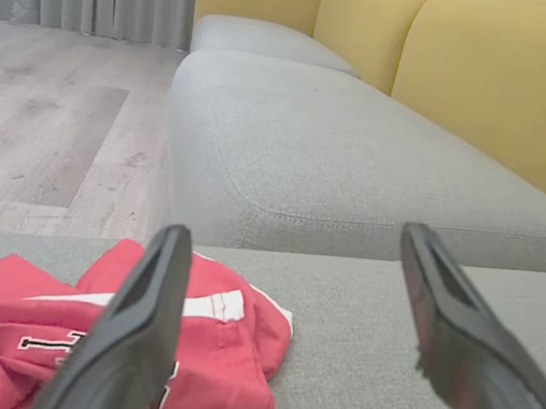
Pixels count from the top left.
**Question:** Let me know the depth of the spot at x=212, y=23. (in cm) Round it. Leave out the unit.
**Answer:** 235

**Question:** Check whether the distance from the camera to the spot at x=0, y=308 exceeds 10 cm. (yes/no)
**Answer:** yes

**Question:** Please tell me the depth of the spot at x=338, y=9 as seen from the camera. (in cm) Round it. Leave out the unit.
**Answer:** 231

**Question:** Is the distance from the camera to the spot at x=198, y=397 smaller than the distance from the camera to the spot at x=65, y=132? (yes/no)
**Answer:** yes

